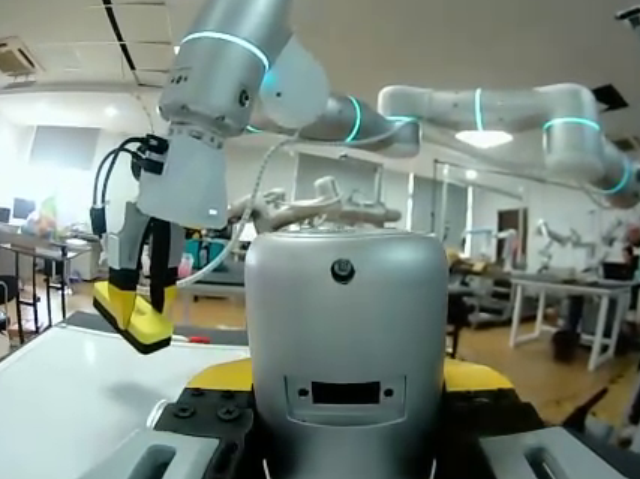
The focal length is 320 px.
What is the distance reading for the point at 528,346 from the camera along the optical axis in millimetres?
2684

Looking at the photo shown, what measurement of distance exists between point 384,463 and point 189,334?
0.559 metres

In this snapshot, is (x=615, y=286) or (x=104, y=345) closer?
(x=104, y=345)

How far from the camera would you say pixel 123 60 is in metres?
2.527

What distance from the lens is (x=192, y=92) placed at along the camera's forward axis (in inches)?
9.38

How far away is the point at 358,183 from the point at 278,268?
4741mm

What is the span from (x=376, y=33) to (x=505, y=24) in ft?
3.391

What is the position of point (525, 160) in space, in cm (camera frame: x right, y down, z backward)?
(309.0, -118.3, -398.1)

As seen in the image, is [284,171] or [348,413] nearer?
[348,413]

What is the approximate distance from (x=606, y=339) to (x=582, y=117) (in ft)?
9.980

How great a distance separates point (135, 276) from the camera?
277 millimetres

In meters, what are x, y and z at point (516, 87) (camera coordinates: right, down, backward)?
(1.894, -1.496, -2.415)

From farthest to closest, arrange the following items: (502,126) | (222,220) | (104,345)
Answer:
1. (502,126)
2. (104,345)
3. (222,220)

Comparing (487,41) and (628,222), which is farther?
(628,222)

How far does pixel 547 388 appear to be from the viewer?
1.670m

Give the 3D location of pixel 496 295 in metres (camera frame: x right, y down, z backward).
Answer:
(2.861, 0.958, -4.565)

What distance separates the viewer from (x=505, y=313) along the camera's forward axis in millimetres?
3841

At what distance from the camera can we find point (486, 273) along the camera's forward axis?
3.562 meters

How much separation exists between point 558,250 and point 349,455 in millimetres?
4104

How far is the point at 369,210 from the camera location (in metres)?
1.978

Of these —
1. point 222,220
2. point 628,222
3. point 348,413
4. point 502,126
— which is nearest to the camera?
point 348,413

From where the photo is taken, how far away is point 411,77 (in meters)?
2.713

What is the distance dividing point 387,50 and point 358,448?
2.894 metres
